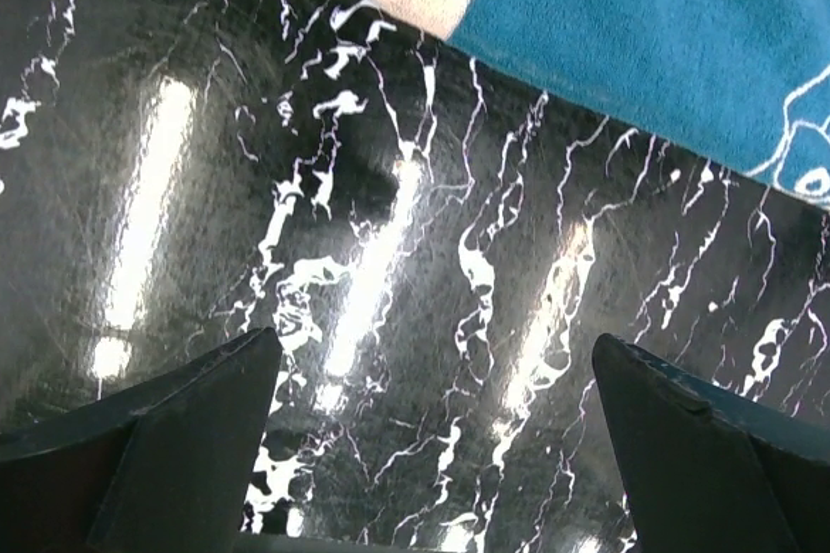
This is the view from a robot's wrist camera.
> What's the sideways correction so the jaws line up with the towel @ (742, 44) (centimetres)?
14.8 to the right
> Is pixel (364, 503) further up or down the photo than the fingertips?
down
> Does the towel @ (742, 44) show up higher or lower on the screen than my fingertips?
higher
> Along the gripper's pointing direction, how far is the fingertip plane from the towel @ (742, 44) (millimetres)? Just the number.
179
